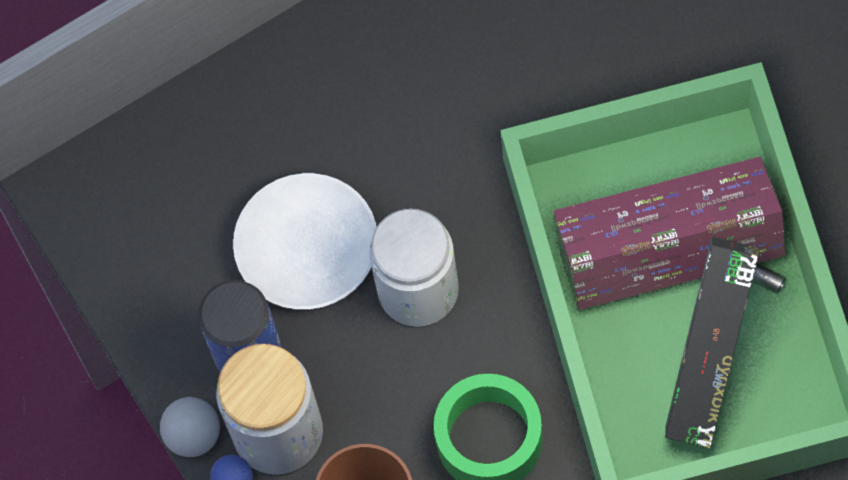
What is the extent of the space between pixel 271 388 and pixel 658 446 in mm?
381

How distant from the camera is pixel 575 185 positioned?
2.933 meters

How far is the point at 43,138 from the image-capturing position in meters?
2.951

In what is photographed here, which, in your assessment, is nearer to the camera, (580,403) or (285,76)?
(580,403)

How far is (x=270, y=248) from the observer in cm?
292.8

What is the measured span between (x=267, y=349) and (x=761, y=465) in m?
0.469

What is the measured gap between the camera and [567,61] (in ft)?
9.787

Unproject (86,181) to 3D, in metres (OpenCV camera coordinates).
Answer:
(-0.334, -0.058, 2.969)

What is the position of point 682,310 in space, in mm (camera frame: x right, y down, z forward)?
(248, 68, 2881)

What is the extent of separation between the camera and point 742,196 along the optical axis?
283.1 cm

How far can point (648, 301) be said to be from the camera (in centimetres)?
288.6

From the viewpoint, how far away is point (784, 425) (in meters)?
2.835

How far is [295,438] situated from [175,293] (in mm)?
239

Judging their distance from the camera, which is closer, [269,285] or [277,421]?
[277,421]

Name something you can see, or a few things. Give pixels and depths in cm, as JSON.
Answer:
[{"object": "can", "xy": [235, 320], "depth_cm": 277.8}]

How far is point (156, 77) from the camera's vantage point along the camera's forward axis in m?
2.981

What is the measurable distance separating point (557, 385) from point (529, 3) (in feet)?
1.321
